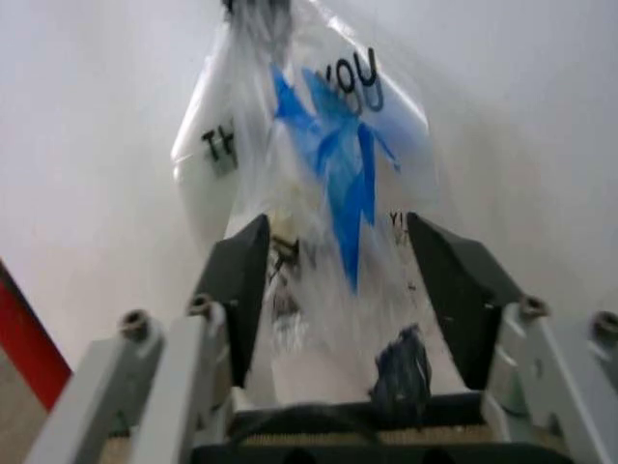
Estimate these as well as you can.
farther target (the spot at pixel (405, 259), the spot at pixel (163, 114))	the spot at pixel (163, 114)
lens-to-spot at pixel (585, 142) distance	34.1 cm
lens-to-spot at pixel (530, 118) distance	34.7 cm
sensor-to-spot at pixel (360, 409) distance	56.0 cm
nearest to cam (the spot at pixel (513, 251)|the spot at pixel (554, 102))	the spot at pixel (554, 102)
